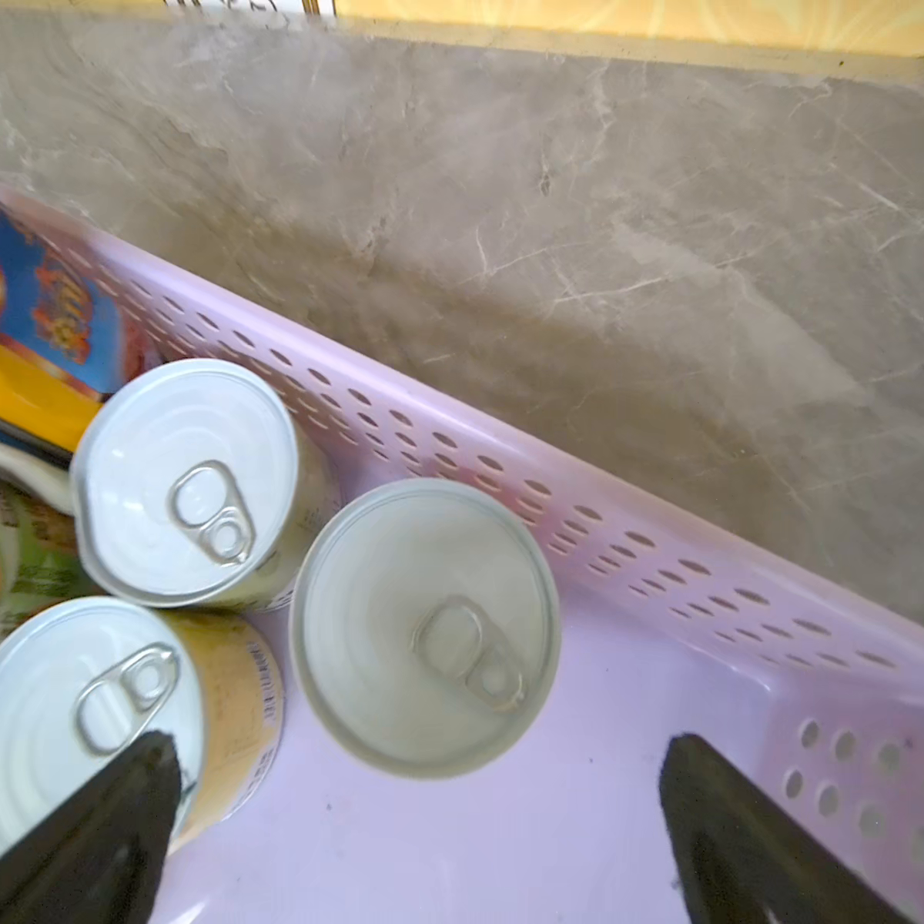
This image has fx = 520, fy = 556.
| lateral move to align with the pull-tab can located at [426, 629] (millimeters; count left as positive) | -5 |
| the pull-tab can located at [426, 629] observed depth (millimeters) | 146 |
